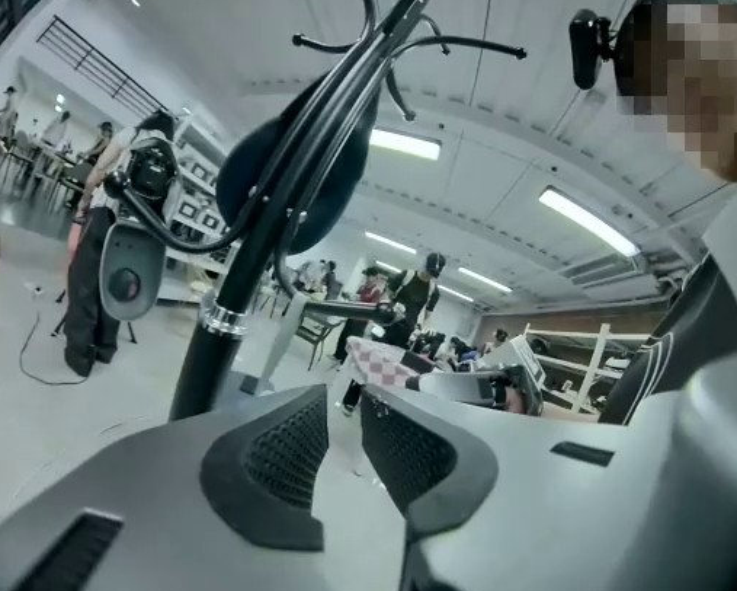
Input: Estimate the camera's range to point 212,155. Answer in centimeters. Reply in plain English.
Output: The z-distance from the camera to point 212,155 is 173.5 cm.
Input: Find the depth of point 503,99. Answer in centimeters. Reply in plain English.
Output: Point 503,99 is at a depth of 115.7 cm.
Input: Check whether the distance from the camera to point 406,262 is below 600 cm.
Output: yes
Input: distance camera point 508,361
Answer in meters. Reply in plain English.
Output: Point 508,361 sits 0.223 m from the camera.
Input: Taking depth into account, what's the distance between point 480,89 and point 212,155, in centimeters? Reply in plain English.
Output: Taking depth into account, point 480,89 and point 212,155 are 260.8 cm apart.
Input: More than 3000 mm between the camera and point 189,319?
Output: no
